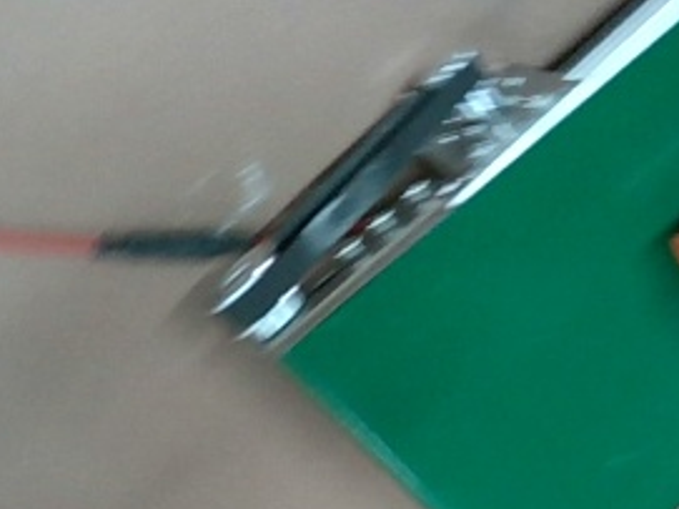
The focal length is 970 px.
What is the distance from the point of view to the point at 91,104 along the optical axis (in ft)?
1.172

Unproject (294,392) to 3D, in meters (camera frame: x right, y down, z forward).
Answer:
(-0.019, 0.057, 0.406)

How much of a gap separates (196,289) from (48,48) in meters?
0.108

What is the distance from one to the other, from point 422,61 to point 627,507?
18.4cm

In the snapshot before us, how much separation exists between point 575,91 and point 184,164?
146 millimetres

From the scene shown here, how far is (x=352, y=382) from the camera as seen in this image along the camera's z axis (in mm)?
333

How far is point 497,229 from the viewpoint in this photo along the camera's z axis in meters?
0.325

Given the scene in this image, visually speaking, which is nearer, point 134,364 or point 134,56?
point 134,56

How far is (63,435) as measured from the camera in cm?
39.3

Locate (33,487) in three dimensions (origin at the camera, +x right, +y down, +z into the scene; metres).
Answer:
(-0.127, 0.097, 0.397)

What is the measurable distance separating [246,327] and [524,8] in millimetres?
165

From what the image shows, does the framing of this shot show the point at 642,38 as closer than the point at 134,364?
Yes

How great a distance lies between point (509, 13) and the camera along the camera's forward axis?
376mm

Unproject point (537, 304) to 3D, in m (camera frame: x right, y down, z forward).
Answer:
(0.067, 0.017, 0.335)

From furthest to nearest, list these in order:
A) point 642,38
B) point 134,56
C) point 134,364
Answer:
point 134,364, point 134,56, point 642,38

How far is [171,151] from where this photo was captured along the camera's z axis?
368mm

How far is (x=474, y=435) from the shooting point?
34.6cm

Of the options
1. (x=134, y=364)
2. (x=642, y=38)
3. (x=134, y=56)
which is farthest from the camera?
(x=134, y=364)

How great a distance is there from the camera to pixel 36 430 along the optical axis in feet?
1.280

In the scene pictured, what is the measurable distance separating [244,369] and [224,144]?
0.094m

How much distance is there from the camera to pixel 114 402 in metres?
0.393

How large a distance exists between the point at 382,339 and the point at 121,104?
0.131 metres
